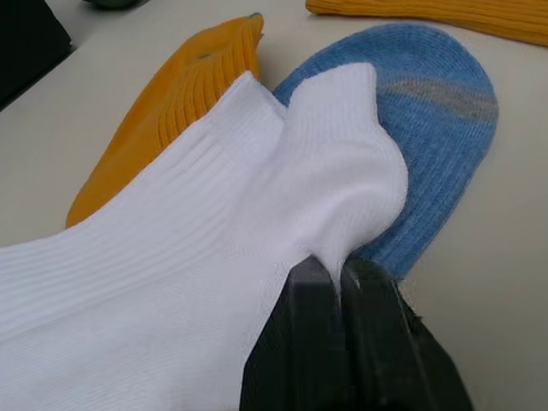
**Depth to the light blue knit sock at (436, 128), please. Roughly is fine.**
122 millimeters

**Next: the point at (494, 381) or the point at (406, 115), which is closer to the camera?**
The point at (494, 381)

**Can you tell how far the point at (225, 112) is from the camera? Roughly is fine.**
140 millimeters

**The point at (466, 276) and the point at (468, 109): which of them is farther from the lens?**
The point at (468, 109)

